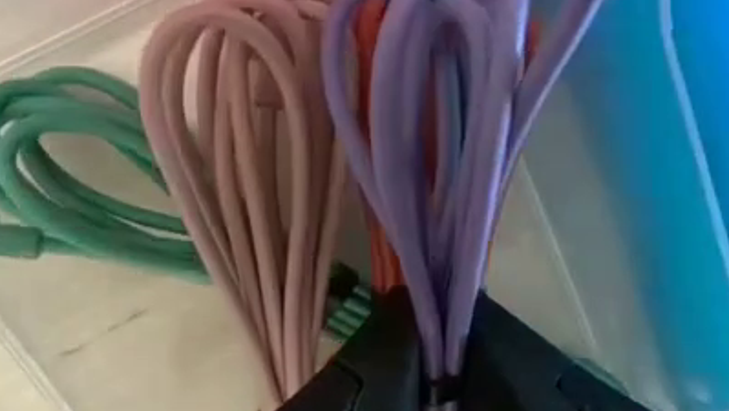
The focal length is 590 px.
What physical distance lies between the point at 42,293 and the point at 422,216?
0.084 m

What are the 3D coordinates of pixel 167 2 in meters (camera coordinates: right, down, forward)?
(-0.037, -0.038, 0.112)

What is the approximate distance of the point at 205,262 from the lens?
0.098 m

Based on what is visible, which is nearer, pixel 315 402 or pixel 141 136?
pixel 315 402

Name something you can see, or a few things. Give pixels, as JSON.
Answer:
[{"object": "purple usb cable", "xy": [430, 114]}, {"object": "pink cable", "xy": [234, 150]}, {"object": "green cable", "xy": [61, 176]}]

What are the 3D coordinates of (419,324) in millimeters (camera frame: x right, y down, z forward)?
(8, 18, 88)

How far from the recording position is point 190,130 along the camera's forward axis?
101mm

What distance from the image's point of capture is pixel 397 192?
3.30 inches

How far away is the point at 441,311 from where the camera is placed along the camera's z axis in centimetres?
8.9

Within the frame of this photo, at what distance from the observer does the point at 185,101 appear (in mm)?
101

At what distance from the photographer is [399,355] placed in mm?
76

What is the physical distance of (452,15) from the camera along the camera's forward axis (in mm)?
79

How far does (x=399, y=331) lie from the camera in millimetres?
85

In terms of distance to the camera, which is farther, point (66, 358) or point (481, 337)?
point (66, 358)

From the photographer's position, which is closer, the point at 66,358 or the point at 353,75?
the point at 353,75

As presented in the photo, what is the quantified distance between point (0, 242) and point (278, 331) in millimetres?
54

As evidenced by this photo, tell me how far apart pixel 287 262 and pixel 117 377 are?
0.058 meters
